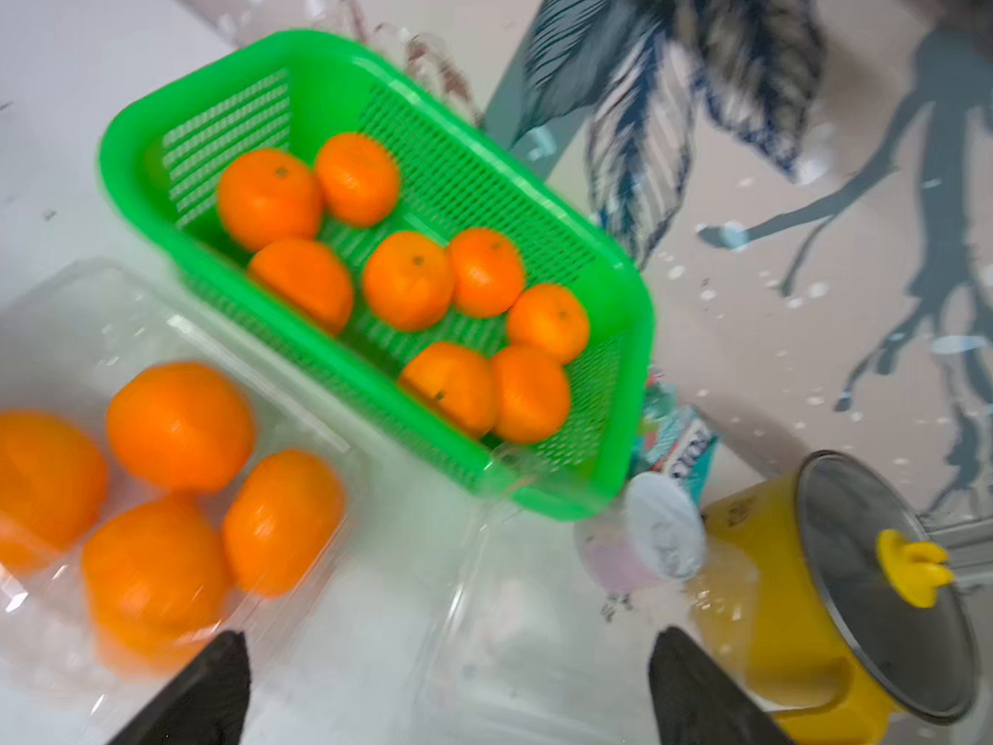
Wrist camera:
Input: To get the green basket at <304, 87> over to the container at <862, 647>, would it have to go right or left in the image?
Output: right
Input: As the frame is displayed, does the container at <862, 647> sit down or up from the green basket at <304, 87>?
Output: down
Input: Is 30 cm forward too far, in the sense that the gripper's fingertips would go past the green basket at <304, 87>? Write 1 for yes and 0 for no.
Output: 0
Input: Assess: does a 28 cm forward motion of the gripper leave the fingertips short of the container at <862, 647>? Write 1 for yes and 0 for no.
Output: 0
